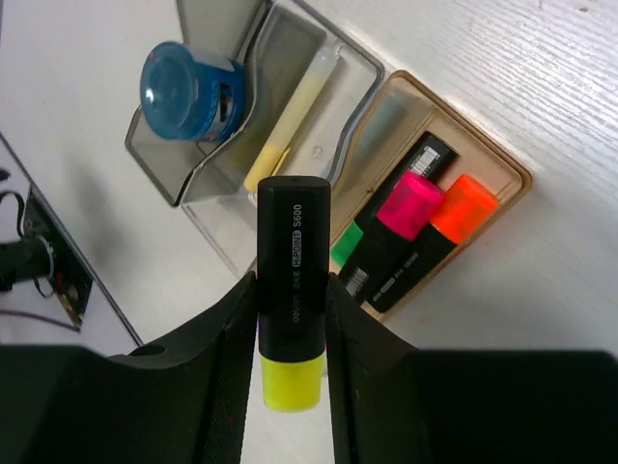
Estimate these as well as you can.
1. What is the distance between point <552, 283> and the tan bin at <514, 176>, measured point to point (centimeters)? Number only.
6.3
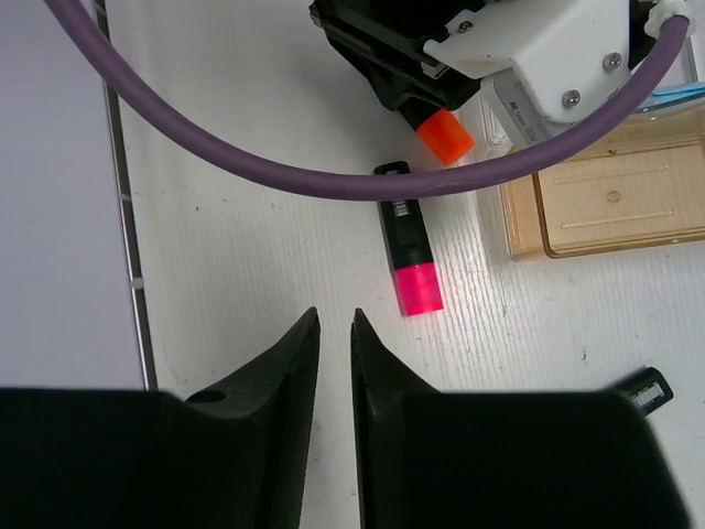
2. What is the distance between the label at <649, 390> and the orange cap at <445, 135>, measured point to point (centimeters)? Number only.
21.1
